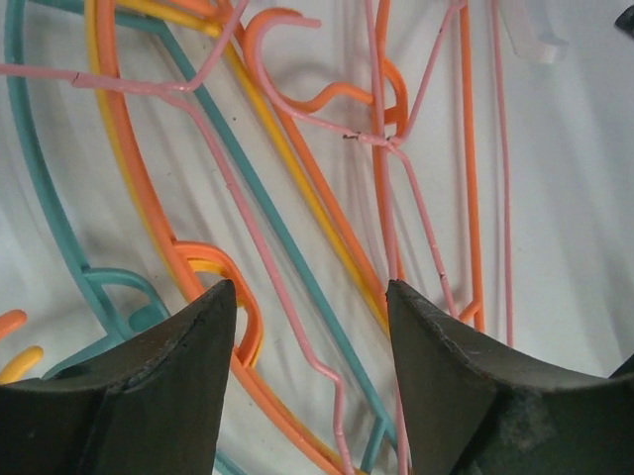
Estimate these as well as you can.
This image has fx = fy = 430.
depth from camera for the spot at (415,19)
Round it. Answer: 0.31 metres.
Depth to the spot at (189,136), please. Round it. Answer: 0.22 metres.
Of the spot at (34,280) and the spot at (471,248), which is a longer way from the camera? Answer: The spot at (471,248).
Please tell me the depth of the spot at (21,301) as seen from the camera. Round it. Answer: 0.18 metres.
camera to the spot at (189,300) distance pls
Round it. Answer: 0.19 metres.
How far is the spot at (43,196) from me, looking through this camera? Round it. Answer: 0.18 metres.
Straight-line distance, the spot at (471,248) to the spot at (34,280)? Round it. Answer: 0.26 metres.
